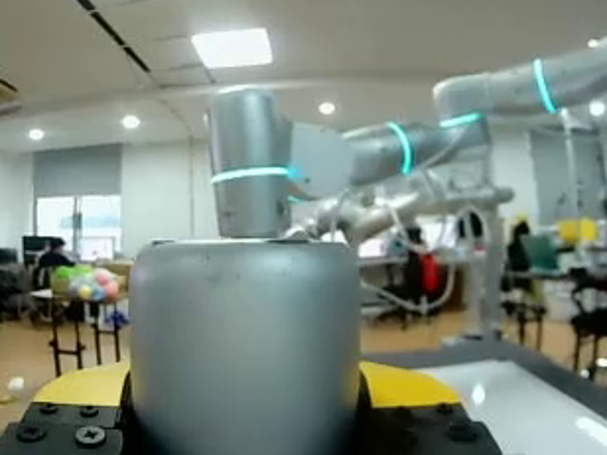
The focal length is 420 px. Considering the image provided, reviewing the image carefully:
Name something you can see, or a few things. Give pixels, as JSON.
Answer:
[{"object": "probe", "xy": [241, 353]}]

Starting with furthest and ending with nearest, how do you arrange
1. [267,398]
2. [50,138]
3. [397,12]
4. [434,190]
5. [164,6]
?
[50,138] → [397,12] → [164,6] → [434,190] → [267,398]

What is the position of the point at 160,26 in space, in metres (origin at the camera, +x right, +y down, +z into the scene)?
(-1.041, -1.489, 2.710)

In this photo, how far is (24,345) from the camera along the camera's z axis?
126.67 inches

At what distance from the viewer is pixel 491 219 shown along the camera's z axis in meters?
2.182

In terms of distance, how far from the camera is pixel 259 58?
133.99 inches

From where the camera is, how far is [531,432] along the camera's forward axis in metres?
0.395

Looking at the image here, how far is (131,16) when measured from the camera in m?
2.502

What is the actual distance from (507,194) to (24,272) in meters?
5.073

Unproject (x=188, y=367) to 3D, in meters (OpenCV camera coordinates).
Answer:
(-0.021, 0.026, 0.073)

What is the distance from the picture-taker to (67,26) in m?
2.430

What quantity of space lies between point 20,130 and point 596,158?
712.9cm

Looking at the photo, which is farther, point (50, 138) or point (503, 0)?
point (50, 138)

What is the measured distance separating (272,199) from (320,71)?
11.925ft

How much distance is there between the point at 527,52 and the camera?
340.7 cm

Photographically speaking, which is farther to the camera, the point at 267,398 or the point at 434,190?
the point at 434,190

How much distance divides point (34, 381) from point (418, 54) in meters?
4.181

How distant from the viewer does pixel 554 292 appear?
3.474m
